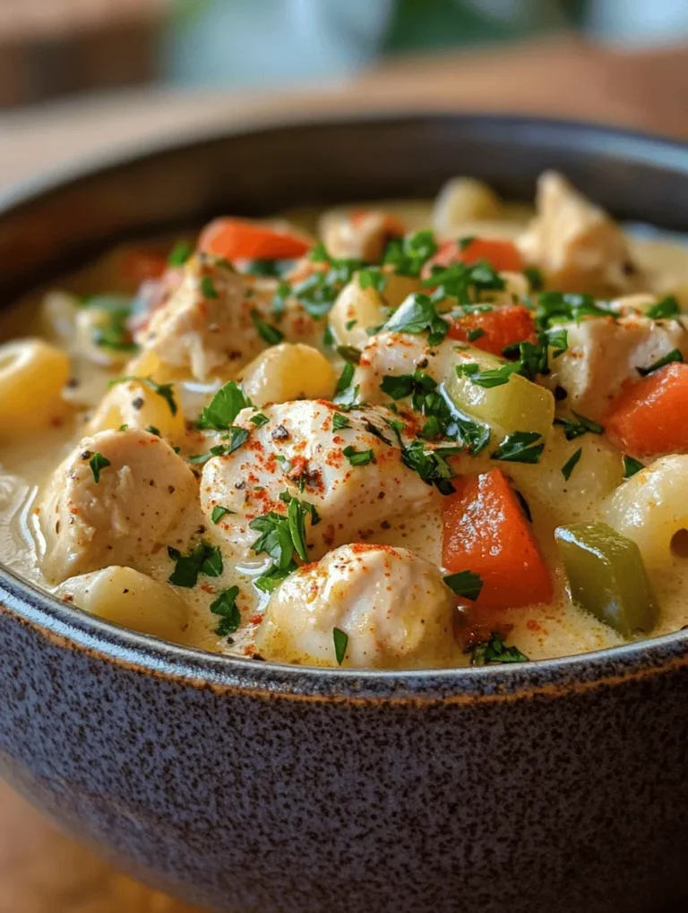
> The chicken chunk located at (314, 474) — how wide is it in reality?
[1] 2.7 cm
[2] 5.9 cm
[3] 28.1 cm
[4] 12.9 cm
1
> Sanity check: how long is the diced carrot located at (494, 542) really? [cm]
2.4 cm
> need distance the chicken chunk located at (314, 474) to the green bell pepper piece located at (607, 576)
[1] 10.1 cm
[2] 2.9 cm
[3] 5.4 cm
3
> width check, the green bell pepper piece located at (607, 576) vs 3 cm: is it wider
[1] No
[2] Yes
1
> How wide must the gripper open to fit around the diced carrot located at (494, 542)? [cm]
1.6 cm
> Along its longest axis, how long is the chicken chunk located at (314, 474)?
[1] 3.9 cm
[2] 1.9 cm
[3] 0.9 cm
[4] 0.4 cm
1
> Length of the green bell pepper piece located at (607, 576)?
[1] 6.7 cm
[2] 3.8 cm
[3] 2.2 cm
3
